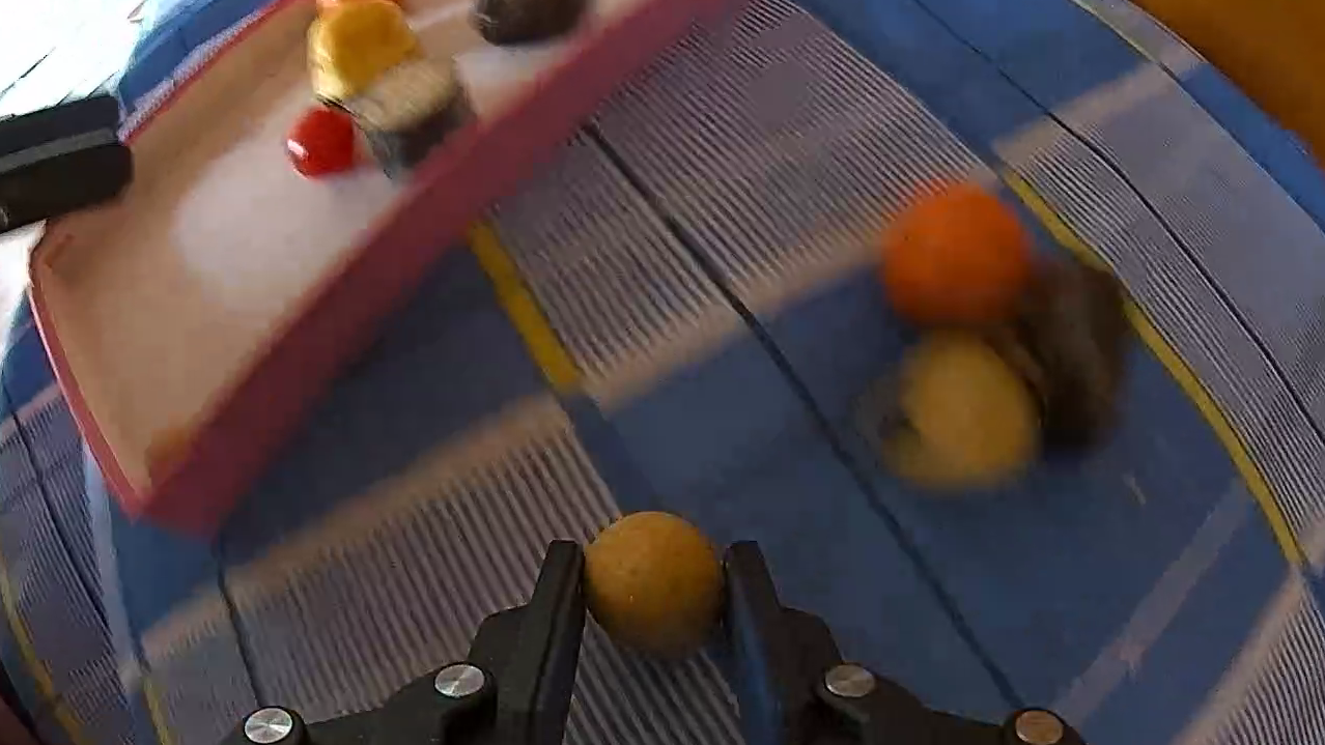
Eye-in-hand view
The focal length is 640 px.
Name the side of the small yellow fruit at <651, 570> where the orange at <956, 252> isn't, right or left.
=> left
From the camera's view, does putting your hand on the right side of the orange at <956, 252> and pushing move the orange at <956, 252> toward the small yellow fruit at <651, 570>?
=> yes
